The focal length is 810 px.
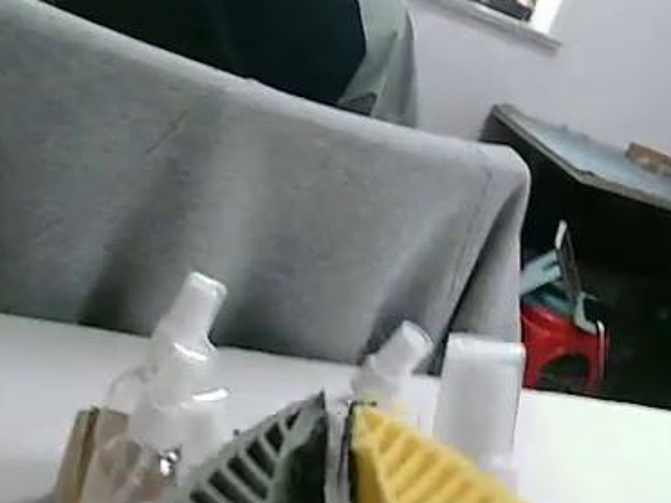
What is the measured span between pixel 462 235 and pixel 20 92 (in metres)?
0.329

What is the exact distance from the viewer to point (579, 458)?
0.625 meters

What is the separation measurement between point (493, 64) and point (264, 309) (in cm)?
209.9

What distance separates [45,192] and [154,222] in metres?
0.072

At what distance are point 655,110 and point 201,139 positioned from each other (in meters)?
2.464

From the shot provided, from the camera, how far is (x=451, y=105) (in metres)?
2.603

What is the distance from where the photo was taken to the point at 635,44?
259.3 cm

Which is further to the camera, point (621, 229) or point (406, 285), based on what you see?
point (621, 229)

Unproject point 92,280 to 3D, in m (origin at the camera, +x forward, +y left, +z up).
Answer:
(0.598, 0.173, -0.021)

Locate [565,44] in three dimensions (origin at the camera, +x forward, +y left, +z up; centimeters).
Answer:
(256.8, -73.8, 66.7)

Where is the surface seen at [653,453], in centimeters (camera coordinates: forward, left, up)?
(66.3, -26.4, -16.8)

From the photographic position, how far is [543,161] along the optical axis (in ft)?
7.437

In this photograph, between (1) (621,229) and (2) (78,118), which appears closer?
(2) (78,118)

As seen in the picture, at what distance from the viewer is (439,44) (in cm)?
252.7

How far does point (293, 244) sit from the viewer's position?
2.041 feet

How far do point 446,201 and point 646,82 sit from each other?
2303 millimetres

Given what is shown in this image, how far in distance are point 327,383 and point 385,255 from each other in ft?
0.357

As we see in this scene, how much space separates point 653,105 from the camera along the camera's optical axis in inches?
105.52

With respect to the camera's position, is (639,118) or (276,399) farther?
(639,118)

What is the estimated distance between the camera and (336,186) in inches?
23.77

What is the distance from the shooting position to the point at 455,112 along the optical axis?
2.613 meters
